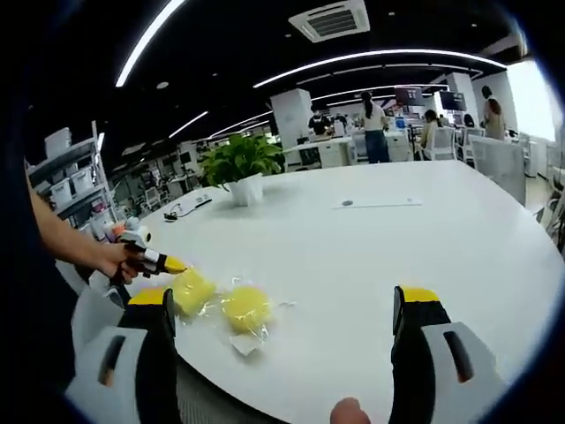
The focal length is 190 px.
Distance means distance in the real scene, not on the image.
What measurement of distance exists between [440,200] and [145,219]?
1858 millimetres

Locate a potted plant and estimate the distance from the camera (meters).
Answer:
(238,168), 0.751 meters

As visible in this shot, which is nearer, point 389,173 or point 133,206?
point 389,173

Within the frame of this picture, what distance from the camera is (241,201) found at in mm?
840

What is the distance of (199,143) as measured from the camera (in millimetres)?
5460

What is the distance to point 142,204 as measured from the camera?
434.9 cm

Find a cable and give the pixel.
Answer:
[170, 216]

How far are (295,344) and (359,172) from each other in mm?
866

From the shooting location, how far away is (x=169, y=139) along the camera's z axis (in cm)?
525.1

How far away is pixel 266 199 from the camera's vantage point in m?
0.856

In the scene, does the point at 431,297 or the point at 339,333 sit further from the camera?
the point at 339,333

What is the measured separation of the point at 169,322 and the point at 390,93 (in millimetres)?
7388

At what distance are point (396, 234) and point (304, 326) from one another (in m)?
0.291

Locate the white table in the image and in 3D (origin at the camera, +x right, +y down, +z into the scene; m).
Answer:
[371,238], at (0.200, 0.069, 0.388)

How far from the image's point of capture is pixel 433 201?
1.438ft

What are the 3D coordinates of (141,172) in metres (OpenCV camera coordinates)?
(-4.583, -1.157, 4.645)

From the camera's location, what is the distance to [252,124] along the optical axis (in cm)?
565.8

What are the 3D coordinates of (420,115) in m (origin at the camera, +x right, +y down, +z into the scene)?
(2.431, -1.656, 2.324)

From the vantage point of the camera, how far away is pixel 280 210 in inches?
27.08

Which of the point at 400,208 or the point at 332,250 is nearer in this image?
the point at 332,250
